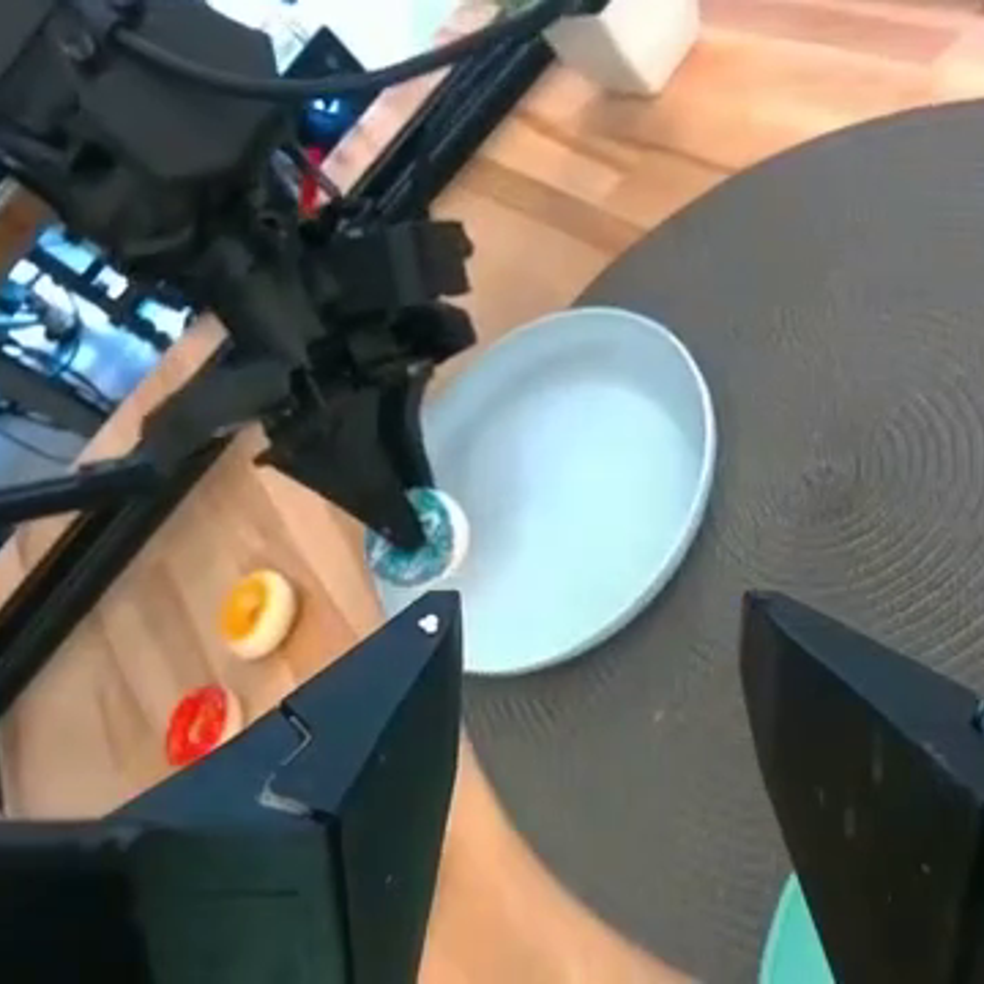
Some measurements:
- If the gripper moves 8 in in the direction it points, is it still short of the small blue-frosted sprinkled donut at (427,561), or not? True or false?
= true
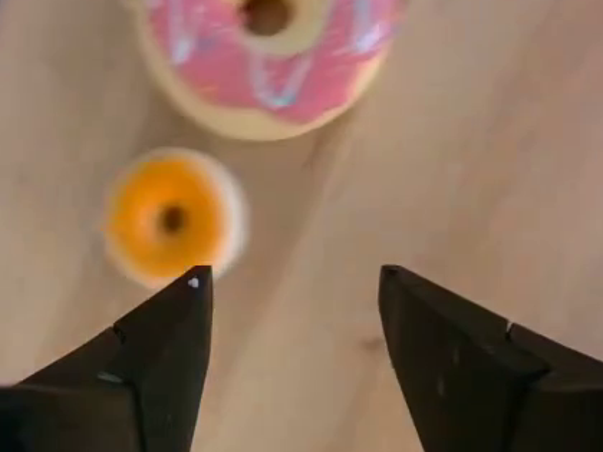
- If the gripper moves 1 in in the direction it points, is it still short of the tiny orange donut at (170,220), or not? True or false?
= true
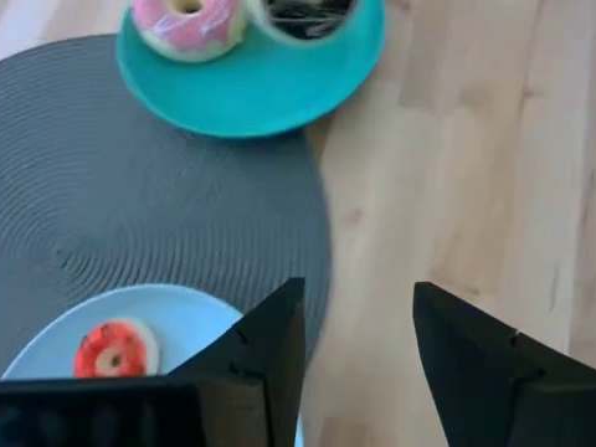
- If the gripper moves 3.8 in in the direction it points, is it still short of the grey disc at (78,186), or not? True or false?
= true
